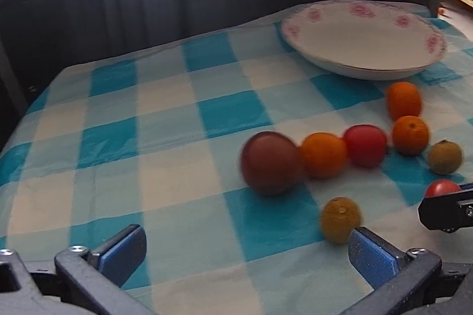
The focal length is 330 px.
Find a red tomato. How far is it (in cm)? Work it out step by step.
Pixel: (366, 141)
Opposite edges: (364, 124), (364, 167)
Size in the image = 167 - 124 = 43 px
Real size ≈ 3.0 cm
Distance from the camera = focal length × real size / size in the image = 330 × 3.0 / 43 = 23.0 cm
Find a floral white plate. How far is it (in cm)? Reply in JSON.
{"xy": [360, 40], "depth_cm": 35.3}
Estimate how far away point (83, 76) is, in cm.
35.5
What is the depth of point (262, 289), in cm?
16.7
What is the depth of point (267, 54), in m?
0.36
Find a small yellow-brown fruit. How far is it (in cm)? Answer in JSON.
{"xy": [341, 215], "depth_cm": 17.8}
